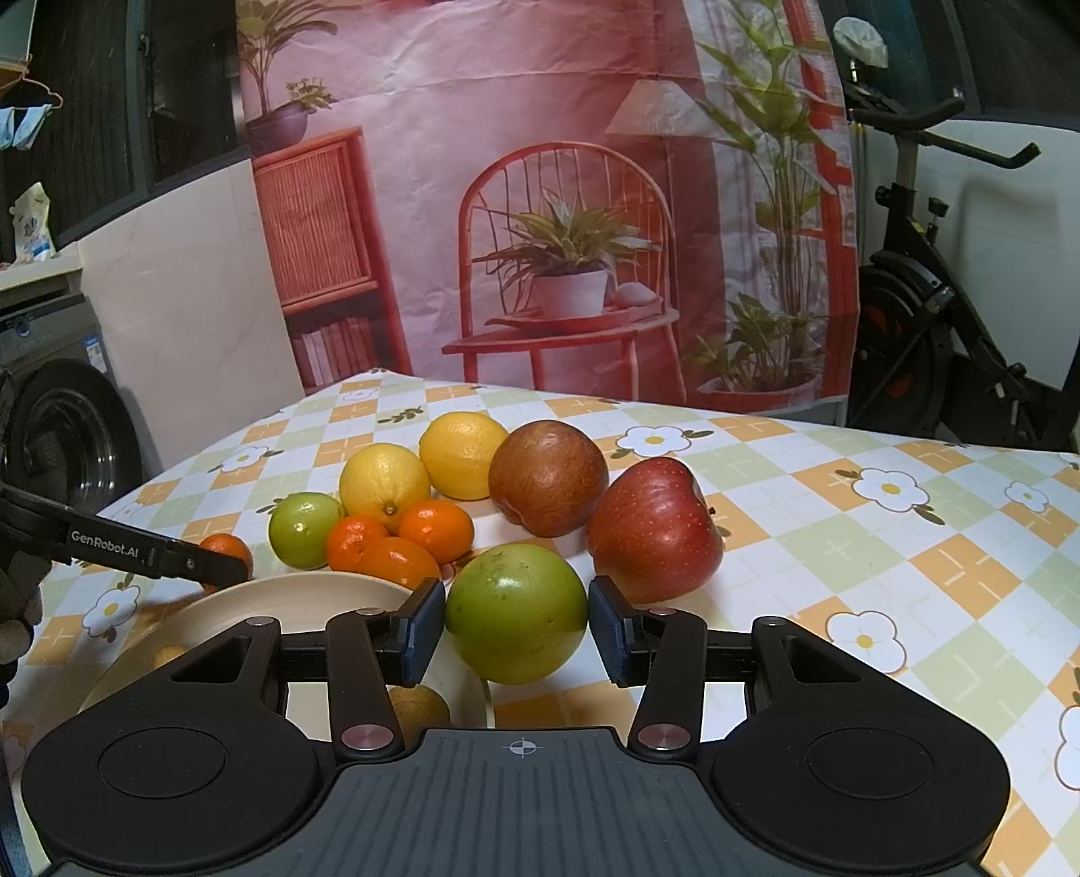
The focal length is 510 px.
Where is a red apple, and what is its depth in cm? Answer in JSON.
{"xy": [650, 534], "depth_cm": 19.5}
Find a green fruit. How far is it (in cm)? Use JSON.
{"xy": [515, 607], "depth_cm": 13.0}
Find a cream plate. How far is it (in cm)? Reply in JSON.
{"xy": [302, 601], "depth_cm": 22.9}
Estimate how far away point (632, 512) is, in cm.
20.3
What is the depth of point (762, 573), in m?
0.225
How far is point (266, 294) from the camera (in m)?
1.056
